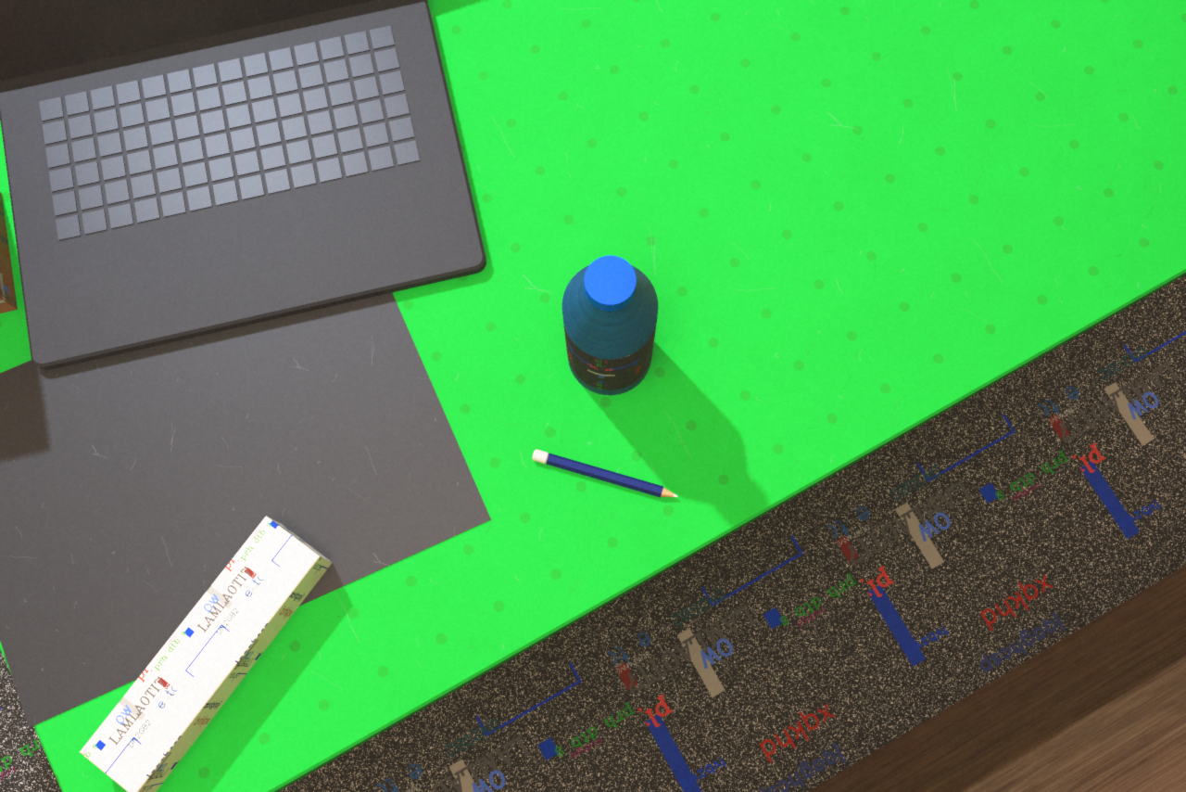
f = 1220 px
Question: What depth does the camera see the laptop seen at (223, 164) at? I need it in inches. Leave out the unit.
Answer: 34.8

Question: How far is the pencil seen at (601, 474) from where the picture was taken? I need it in inches. Leave out the unit.
Answer: 32.8

Question: Taking depth into account, what's the distance between the bottle seen at (610, 325) and point (327, 224)? I need it in inches. Leave out the unit.
Answer: 10.2

Question: What depth would a depth sensor at the camera report for the bottle seen at (610, 325)? I need it in inches. Leave out the unit.
Answer: 28.7

Question: What's the distance to point (327, 224) from the camera position? I need it in inches. Leave out the unit.
Answer: 34.4

Question: what depth is the box seen at (206, 658) at
I need it in inches. Leave out the unit.
Answer: 30.5

Question: which one closer to camera, point (111, 726) or point (339, 764)?
Answer: point (111, 726)

Question: distance camera point (484, 539)
I need it in inches. Leave out the unit.
Answer: 32.8

